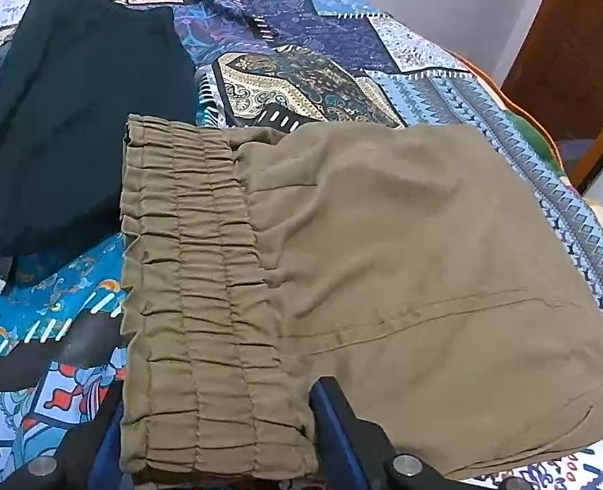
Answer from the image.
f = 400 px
Input: Is the surface at (109,415) nearer to the point the photo was taken from than the surface at (503,44)?
Output: Yes.
Input: Is the surface at (454,23) more distant from the camera than 1100 millimetres?
Output: Yes.
Input: From the camera, how far is the surface at (389,2)?
Output: 1568 millimetres.
Input: Check: the surface at (478,399) nearer than 50 millimetres to camera?
Output: No.
Input: depth of the surface at (415,434)
Output: 119 millimetres.
